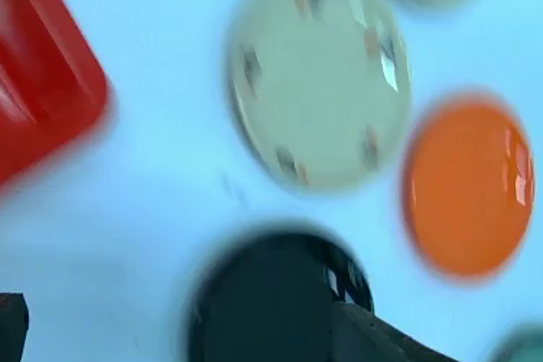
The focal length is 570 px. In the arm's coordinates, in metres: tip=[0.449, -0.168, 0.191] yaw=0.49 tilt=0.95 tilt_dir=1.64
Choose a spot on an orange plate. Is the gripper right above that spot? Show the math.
Orange plate: pixel (471, 163)
Spot straight below the gripper: (25, 263)
Error right in the image ≈ 0.352 m
Error up in the image ≈ 0.072 m
Image right, in the arm's axes = (cos(yaw), sin(yaw)) = (cos(0.49), sin(0.49)) = (0.882, 0.471)
Image up, in the arm's axes = (-sin(yaw), cos(yaw)) = (-0.471, 0.882)
Move = error right * image right + error up * image up = 0.352 * (0.882, 0.471) + 0.072 * (-0.471, 0.882) = (0.277, 0.229) m
New position = tip + move = (0.449, -0.168) + (0.277, 0.229) = (0.726, 0.061) m
Length of the move = sqrt(0.277^2 + 0.229^2) = 0.359 m
Lined up (within 0.02 m)? 0.359 >= 0.02, so no
